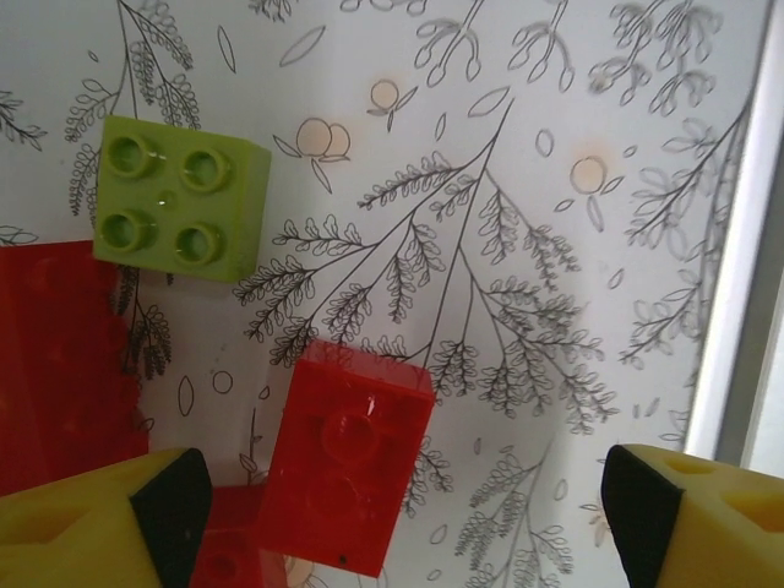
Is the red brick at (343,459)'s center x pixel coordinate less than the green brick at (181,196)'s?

no

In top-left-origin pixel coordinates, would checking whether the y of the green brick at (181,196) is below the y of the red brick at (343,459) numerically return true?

yes

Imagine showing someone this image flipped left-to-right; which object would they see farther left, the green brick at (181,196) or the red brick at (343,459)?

the red brick

